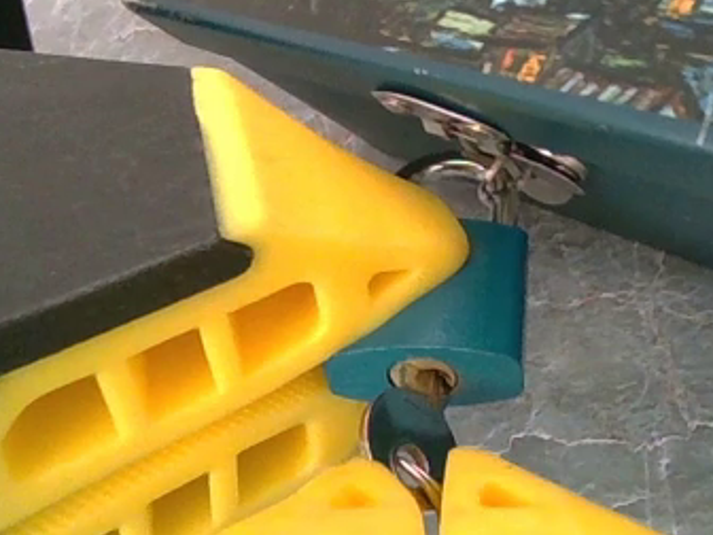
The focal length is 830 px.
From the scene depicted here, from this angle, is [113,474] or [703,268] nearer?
[113,474]

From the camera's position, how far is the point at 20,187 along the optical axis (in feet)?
0.279

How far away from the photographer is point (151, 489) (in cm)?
9.4

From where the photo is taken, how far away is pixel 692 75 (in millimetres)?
76

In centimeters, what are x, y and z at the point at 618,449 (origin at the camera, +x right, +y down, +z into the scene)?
(4.6, 3.2, 14.6)

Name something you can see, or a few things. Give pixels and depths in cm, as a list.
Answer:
- small silver key (404,429): 9.9 cm
- small teal metal padlock (438,315): 10.1 cm

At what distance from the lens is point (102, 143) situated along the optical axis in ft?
0.299

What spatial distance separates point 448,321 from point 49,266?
4.6 centimetres

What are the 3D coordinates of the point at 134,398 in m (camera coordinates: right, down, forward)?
(-0.021, 0.013, 0.085)

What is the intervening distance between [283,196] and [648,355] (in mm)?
87

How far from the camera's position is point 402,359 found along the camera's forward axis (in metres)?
0.100

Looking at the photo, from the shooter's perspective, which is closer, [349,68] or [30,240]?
[30,240]

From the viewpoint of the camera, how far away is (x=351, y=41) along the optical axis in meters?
0.109

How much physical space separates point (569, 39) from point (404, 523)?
0.052 m

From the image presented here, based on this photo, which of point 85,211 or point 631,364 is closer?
point 85,211

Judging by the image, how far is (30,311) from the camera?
0.073 m

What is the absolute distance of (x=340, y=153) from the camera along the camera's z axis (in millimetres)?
107

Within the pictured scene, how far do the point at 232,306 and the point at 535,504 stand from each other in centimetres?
3.5
